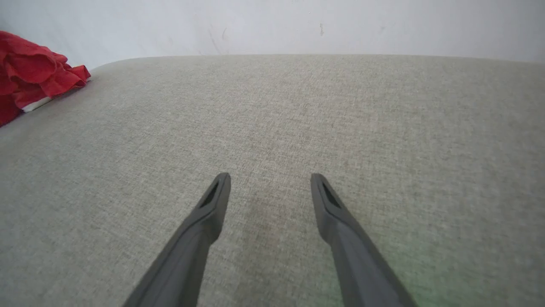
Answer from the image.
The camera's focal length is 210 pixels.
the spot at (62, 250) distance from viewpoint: 118 mm
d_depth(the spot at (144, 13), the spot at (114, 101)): 283 mm
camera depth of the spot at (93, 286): 101 mm
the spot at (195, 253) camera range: 67 mm
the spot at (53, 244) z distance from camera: 122 mm
